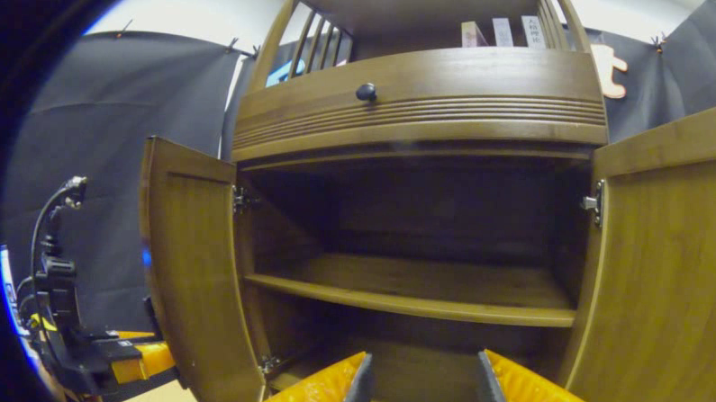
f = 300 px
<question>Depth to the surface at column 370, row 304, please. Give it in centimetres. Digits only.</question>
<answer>38.8</answer>
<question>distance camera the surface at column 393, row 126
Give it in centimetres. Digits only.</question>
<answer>34.0</answer>
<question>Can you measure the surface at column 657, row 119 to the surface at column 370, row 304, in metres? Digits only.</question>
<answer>1.243</answer>
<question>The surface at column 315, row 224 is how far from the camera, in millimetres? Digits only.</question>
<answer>722</answer>
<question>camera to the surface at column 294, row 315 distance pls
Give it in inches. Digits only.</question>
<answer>24.5</answer>
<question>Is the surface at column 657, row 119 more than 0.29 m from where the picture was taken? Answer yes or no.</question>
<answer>yes</answer>
